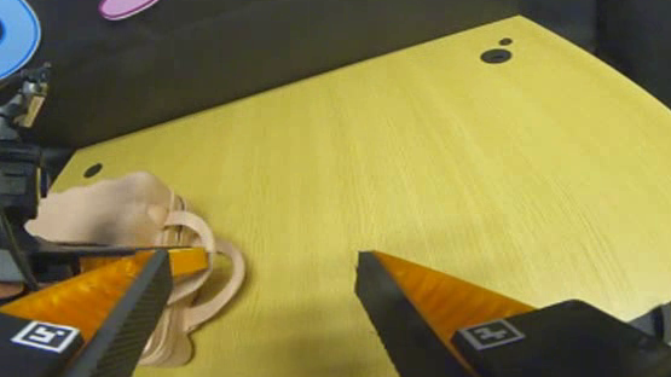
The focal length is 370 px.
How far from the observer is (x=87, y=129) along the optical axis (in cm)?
66.9

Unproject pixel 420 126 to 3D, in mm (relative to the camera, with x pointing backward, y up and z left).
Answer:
(-526, 99, -128)

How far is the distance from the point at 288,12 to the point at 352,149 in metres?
0.301

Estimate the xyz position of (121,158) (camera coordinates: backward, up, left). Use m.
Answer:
(-0.669, 0.060, 0.442)

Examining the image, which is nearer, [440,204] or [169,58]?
[440,204]

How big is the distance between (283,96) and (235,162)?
194 mm

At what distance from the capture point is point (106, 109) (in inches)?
25.18

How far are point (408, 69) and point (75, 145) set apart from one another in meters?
0.763

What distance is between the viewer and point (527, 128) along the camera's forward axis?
0.459 m

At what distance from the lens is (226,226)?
0.486 m

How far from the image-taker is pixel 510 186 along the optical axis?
403 millimetres

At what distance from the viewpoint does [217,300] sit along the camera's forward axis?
36.8cm

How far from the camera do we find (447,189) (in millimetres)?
432

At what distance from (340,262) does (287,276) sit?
0.062 metres

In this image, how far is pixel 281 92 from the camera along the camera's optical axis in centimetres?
69.1

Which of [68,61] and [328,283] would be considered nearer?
[328,283]

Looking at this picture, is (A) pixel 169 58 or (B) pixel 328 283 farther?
(A) pixel 169 58
